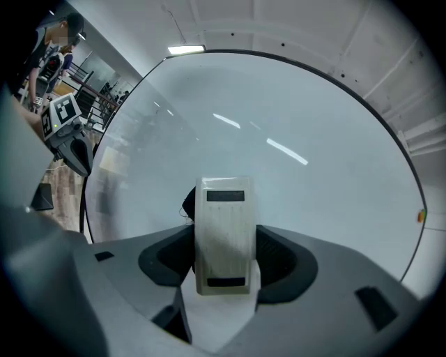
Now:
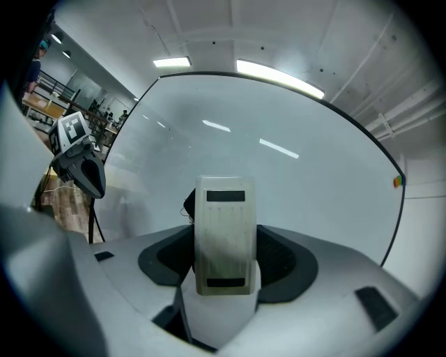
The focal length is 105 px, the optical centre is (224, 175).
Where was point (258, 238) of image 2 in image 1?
on the gripper
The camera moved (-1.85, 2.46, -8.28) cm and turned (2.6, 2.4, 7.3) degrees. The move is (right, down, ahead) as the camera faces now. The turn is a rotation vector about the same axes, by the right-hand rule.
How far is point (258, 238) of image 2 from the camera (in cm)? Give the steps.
Same point in image 1: it moves with the camera, so can't triangulate
Depth by eye ≈ 7.6 cm
